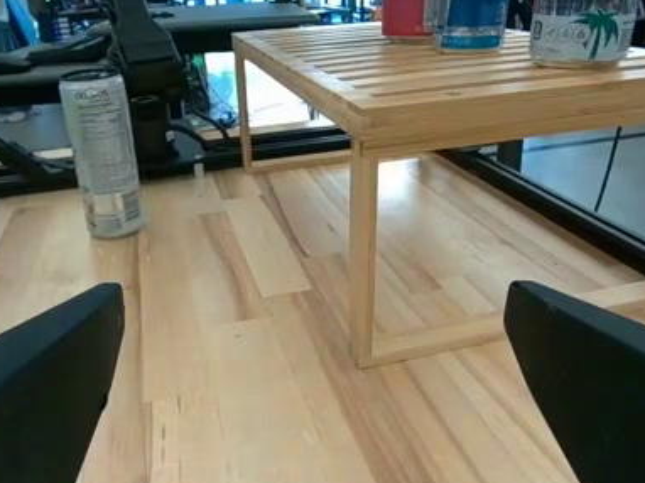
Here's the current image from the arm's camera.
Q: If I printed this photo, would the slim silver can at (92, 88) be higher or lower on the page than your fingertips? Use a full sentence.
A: In the photo, the slim silver can at (92, 88) appears higher than the fingertips.
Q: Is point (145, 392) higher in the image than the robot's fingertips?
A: No.
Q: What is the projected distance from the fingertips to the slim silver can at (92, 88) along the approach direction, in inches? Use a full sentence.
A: In the pointing direction, the distance still to close between the jaws and the slim silver can at (92, 88) is 15.2 inches.
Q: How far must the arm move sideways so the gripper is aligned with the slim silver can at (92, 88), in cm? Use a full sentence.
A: The lateral shift required before the jaws line up with the slim silver can at (92, 88) is 16.7 centimetres to the left.
